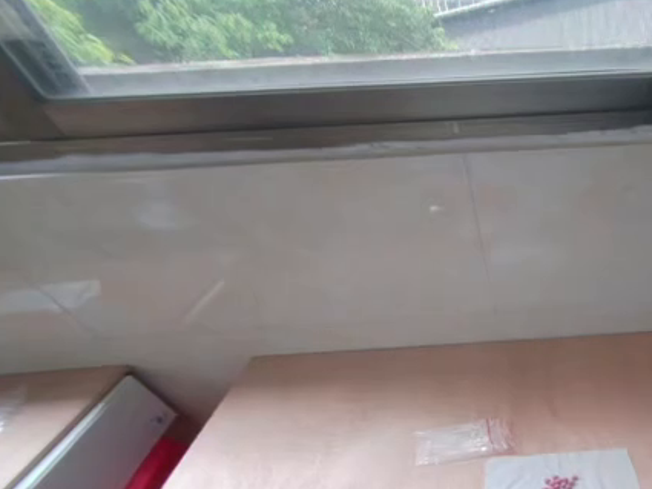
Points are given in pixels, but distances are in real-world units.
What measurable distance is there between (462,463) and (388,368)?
10.67 inches

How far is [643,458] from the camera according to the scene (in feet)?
1.423

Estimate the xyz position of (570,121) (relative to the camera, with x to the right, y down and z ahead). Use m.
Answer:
(0.265, -0.193, 0.597)

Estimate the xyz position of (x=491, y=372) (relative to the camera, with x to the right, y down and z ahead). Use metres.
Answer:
(0.213, 0.230, 0.697)

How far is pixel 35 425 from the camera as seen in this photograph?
2.892 feet

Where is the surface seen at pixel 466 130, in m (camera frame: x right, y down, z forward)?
(0.157, -0.174, 0.643)

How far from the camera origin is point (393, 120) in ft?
2.217

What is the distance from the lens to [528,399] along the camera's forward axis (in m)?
0.604

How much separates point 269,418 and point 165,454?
0.313 m

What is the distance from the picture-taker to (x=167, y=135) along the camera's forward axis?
768 millimetres

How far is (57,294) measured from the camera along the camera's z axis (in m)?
1.037

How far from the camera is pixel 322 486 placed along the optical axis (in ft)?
1.856

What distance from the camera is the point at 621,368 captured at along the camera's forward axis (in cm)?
61.1

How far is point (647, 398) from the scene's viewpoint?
52.7 centimetres
